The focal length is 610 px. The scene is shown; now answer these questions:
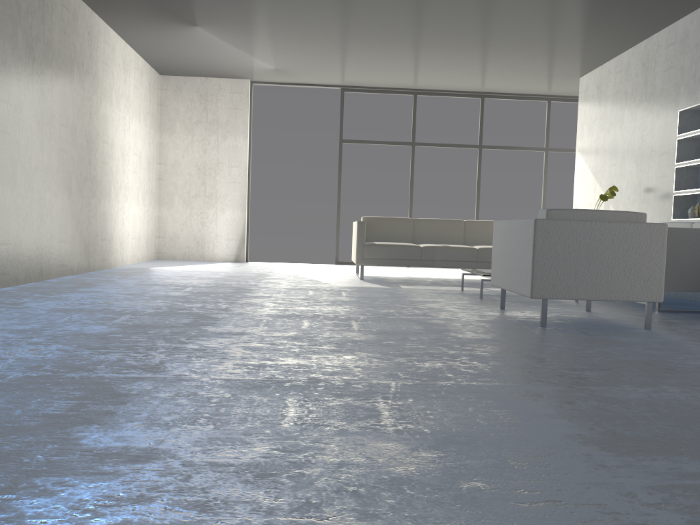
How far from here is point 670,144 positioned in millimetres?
5569

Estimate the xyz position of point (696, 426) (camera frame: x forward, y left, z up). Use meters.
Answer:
(1.63, -0.94, -0.44)

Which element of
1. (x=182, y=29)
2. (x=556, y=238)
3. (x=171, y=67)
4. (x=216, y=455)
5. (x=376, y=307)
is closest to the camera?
(x=216, y=455)

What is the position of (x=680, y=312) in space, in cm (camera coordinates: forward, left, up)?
(423, -231, -35)

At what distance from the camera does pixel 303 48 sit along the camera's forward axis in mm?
6768

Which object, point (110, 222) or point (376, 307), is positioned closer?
point (376, 307)

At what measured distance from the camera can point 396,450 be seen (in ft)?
4.50

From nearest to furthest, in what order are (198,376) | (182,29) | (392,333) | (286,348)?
(198,376) < (286,348) < (392,333) < (182,29)

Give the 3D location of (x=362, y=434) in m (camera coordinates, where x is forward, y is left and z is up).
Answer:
(1.48, -0.03, -0.42)

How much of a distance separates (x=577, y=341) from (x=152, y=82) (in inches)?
264

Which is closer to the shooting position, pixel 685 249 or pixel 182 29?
pixel 685 249

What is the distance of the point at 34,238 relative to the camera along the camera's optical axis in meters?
4.75

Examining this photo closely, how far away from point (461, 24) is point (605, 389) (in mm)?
4688

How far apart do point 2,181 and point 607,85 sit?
6115 millimetres

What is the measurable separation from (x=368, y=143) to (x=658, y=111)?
3.86 metres

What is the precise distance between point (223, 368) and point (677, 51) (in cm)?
533

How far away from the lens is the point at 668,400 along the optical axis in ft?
6.18

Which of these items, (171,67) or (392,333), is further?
(171,67)

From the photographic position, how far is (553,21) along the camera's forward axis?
18.5ft

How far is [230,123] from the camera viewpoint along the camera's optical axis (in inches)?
326

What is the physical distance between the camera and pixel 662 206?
18.6 feet

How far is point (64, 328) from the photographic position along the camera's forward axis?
9.13 feet

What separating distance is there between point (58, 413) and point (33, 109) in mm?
3861
